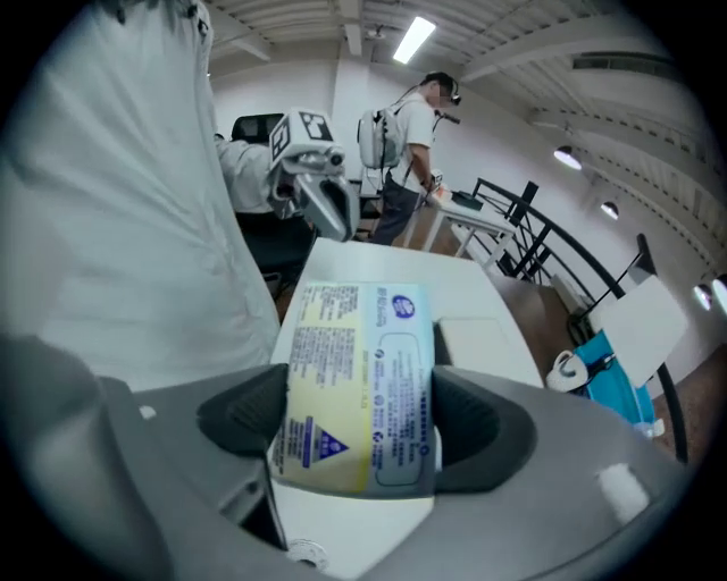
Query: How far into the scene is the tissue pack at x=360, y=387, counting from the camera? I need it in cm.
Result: 7.6 centimeters or so.
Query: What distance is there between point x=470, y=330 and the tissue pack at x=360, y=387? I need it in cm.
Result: Just about 27.1 centimeters.
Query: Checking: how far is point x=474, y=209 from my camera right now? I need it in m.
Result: Approximately 1.184 meters.
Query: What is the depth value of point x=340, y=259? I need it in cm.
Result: 48.1 centimeters, roughly.
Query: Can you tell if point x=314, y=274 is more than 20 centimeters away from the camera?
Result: yes
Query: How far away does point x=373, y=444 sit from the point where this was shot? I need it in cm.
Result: Estimated at 6.1 centimeters.
